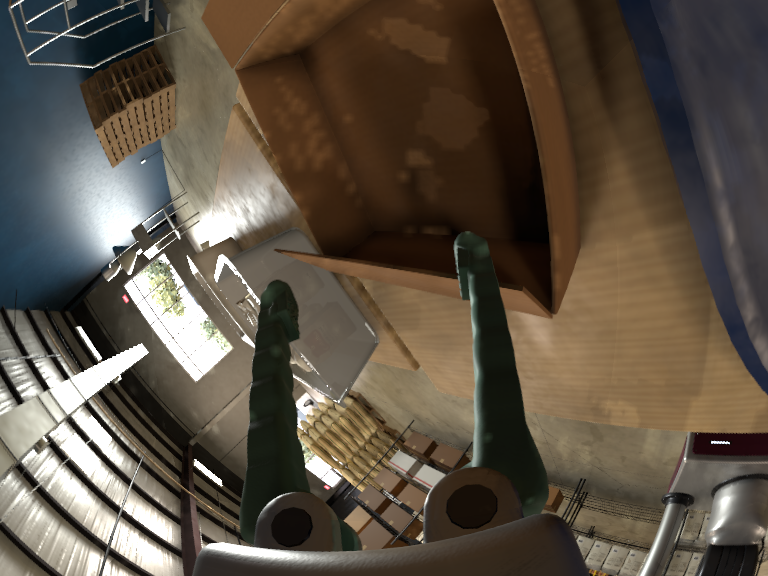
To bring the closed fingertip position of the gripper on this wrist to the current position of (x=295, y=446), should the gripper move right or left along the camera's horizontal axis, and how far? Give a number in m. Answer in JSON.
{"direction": "left", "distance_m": 0.019}

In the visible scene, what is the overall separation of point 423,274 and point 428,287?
0.06 m

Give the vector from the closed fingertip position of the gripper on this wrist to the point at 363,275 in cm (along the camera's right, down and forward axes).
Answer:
(-1.6, -0.5, 14.5)

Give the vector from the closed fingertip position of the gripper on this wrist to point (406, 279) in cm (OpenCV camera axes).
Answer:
(2.4, 0.1, 6.5)

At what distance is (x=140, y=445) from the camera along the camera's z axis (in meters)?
6.68

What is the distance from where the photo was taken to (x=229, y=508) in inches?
338.38

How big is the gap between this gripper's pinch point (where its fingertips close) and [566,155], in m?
0.17

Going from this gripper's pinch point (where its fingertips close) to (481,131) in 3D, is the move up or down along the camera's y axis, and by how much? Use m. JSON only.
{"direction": "up", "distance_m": 0.138}

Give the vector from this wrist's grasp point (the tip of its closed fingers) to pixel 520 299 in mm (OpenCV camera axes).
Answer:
(87, 15, -11)

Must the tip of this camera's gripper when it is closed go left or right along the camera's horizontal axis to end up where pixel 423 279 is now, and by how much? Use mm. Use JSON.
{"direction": "right", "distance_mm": 34}

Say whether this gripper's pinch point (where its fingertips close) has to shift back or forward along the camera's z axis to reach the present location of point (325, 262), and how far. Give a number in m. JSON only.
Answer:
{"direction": "forward", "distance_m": 0.126}

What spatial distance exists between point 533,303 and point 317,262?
0.772 feet

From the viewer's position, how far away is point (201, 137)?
311.5 centimetres

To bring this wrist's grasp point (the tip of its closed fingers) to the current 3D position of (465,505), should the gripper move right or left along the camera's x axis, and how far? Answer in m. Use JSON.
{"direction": "right", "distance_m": 0.021}

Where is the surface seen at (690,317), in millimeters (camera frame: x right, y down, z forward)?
(310, 30, 185)

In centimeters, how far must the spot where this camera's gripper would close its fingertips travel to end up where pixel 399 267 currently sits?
3.1

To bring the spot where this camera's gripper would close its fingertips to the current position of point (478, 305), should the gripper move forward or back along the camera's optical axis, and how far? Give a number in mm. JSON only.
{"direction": "back", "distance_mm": 70}

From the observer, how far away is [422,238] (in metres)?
0.37

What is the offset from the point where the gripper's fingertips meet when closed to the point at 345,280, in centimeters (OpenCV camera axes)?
(-7.7, -0.8, 46.6)

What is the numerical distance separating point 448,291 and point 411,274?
47 millimetres
